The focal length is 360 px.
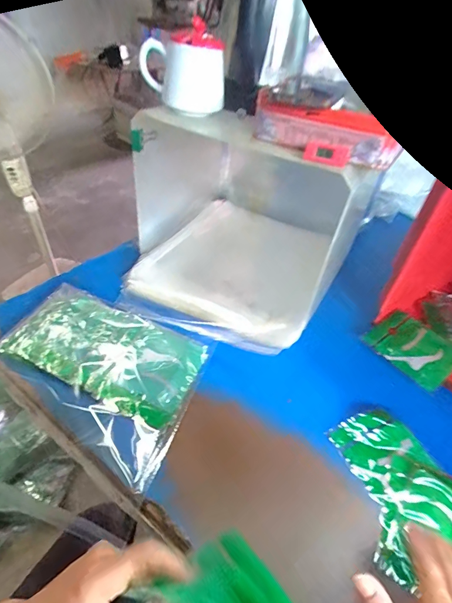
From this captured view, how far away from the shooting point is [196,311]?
0.615 metres

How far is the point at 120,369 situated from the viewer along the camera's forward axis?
508mm

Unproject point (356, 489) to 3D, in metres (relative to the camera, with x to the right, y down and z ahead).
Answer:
(0.159, 0.229, 0.434)

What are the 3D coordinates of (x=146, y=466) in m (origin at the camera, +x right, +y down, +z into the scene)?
(-0.097, 0.200, 0.433)

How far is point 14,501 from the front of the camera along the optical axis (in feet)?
3.294

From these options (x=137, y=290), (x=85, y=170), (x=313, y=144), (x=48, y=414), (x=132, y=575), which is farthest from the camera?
(x=85, y=170)

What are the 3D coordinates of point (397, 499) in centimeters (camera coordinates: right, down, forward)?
(20.2, 23.4, 42.1)

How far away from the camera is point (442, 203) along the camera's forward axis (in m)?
0.476

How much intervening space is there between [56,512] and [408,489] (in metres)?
1.017

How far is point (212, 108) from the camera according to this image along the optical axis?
564 millimetres

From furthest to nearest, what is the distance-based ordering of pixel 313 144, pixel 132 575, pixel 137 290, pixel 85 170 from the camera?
pixel 85 170
pixel 137 290
pixel 313 144
pixel 132 575

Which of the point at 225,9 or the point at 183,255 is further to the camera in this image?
the point at 183,255

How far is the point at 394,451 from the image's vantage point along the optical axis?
0.466 meters

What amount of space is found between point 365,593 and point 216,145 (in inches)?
30.94

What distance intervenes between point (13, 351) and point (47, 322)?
6.2 centimetres

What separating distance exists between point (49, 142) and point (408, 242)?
1.945 meters

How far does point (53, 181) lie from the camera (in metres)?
2.006

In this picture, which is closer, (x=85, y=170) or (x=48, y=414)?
(x=48, y=414)

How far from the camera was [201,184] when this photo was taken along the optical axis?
79.7 cm

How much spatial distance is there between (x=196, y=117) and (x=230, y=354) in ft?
1.234

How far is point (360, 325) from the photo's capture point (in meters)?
0.616

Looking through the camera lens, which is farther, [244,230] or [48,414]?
[244,230]

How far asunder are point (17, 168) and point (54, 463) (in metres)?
0.956
